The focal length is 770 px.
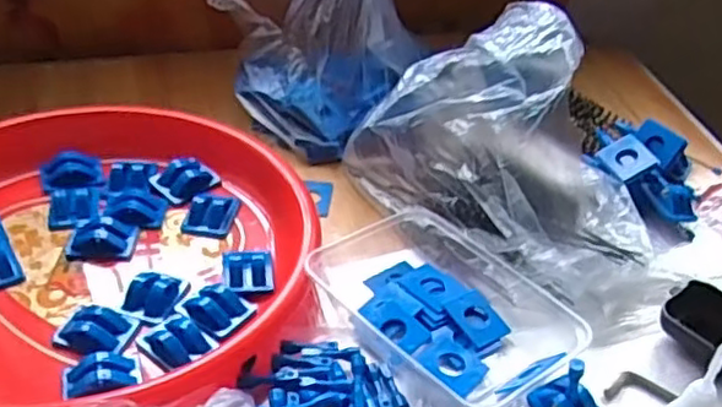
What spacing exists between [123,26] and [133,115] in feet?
0.628

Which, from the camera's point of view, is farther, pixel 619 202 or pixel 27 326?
pixel 619 202

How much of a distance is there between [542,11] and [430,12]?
319mm

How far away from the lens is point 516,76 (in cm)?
55.8

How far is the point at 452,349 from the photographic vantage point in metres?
0.484

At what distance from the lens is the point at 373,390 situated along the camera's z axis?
18.09 inches

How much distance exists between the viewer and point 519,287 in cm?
52.0

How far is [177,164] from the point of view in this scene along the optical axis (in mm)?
625

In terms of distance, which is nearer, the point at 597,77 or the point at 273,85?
the point at 273,85

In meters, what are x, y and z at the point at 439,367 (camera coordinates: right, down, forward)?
(0.051, 0.105, 0.477)

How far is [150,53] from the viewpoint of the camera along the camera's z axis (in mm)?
798

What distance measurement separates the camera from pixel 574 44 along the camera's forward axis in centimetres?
53.8

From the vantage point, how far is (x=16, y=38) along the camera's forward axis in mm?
796

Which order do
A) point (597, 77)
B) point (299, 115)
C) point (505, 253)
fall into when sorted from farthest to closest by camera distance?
point (597, 77)
point (299, 115)
point (505, 253)

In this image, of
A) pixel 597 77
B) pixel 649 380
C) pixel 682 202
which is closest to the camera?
pixel 649 380

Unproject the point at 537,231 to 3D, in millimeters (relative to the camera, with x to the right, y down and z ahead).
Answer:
(123, 20, 525)

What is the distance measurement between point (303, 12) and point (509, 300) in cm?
30.0

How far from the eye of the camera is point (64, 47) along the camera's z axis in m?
0.803

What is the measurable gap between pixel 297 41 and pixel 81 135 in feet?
0.619

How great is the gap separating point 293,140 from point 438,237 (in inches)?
6.69

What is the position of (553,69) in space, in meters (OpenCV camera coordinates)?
(0.135, -0.091, 0.541)

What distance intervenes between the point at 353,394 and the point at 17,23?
0.540 m
